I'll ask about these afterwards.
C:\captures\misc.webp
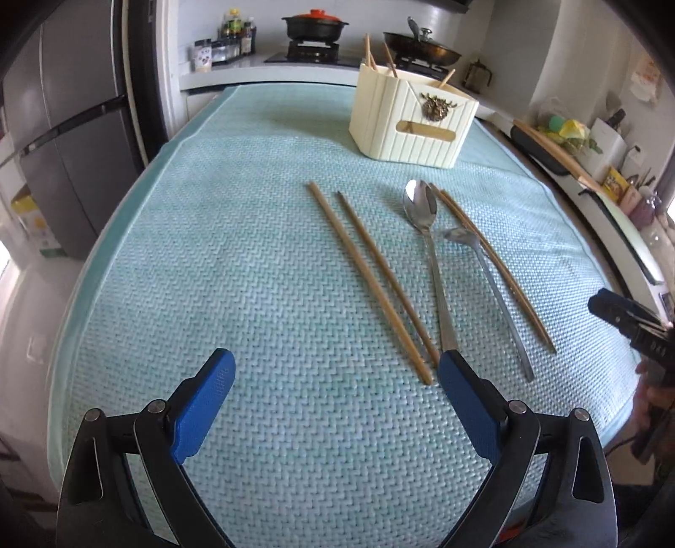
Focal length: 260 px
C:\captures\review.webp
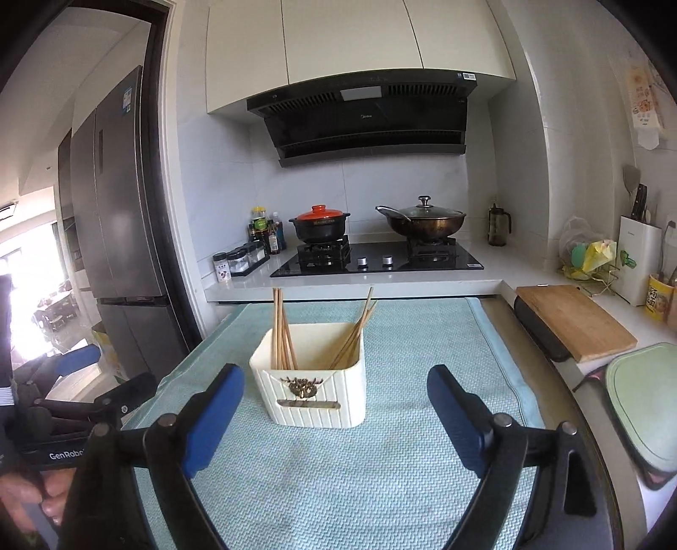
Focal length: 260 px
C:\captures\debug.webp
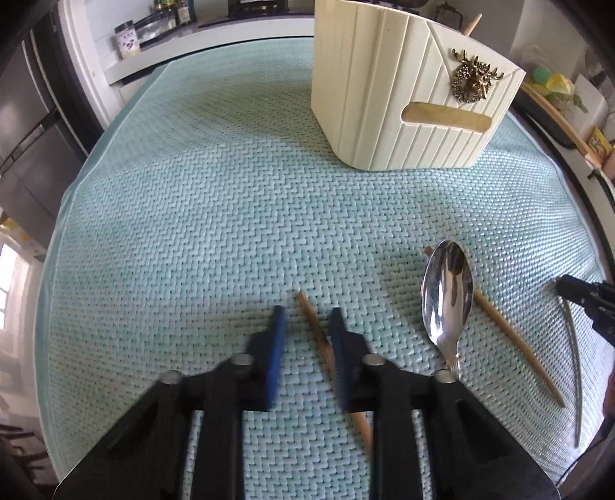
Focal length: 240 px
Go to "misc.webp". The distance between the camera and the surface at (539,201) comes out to 38.1 centimetres.
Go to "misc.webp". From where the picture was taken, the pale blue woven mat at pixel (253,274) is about 19.8 centimetres away.
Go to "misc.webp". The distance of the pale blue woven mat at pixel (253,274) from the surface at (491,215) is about 30.1 centimetres.
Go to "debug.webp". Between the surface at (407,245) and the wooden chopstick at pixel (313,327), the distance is 8.1 centimetres.
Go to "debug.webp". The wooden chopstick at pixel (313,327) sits 12.3 centimetres from the camera.
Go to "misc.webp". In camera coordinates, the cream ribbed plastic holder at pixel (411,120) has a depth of 28.5 centimetres.
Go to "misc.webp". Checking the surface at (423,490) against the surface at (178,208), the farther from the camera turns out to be the surface at (178,208).
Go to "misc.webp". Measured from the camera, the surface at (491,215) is 29.7 centimetres away.
